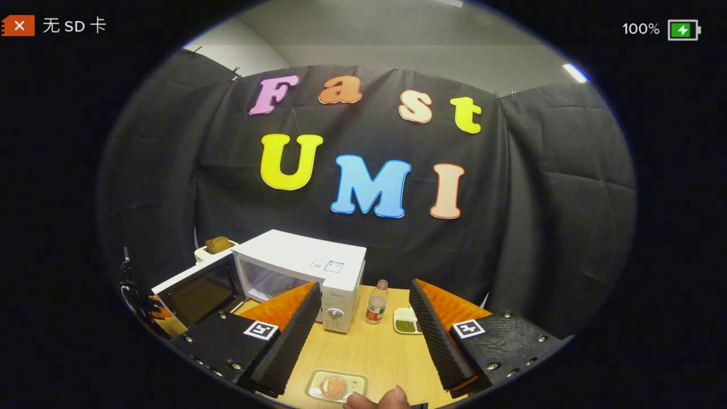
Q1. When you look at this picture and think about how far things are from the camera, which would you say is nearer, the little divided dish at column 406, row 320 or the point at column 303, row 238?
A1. The little divided dish at column 406, row 320.

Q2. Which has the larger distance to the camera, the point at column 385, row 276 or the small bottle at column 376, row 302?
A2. The point at column 385, row 276.

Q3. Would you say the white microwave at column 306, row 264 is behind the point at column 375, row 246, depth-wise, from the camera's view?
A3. No.

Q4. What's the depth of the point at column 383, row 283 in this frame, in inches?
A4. 19.2 inches.

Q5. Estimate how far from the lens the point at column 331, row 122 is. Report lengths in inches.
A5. 31.6 inches.

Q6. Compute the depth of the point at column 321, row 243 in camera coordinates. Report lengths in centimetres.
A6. 64.1 centimetres.

